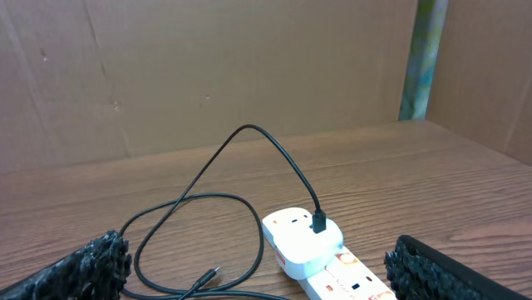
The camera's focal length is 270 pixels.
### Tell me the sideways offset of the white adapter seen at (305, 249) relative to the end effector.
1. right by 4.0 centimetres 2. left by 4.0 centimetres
1. right by 4.0 centimetres

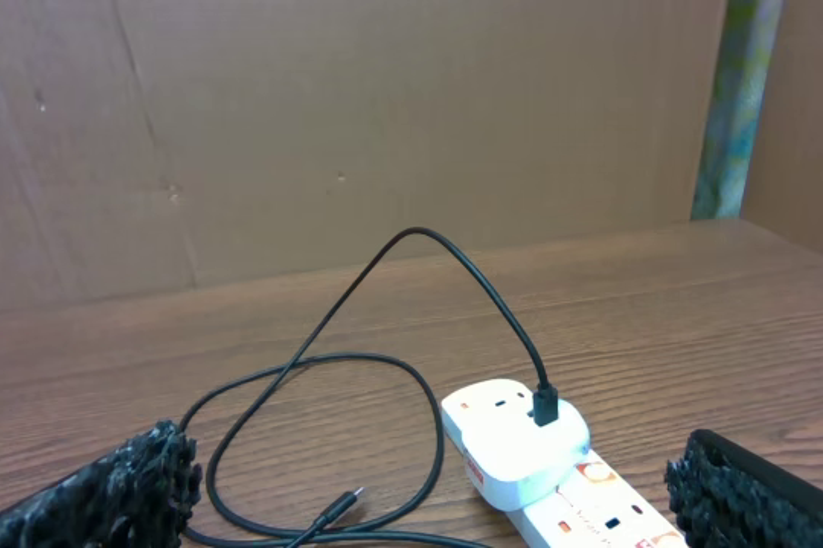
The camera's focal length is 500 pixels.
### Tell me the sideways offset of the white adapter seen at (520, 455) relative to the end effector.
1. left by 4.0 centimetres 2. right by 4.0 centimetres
2. right by 4.0 centimetres

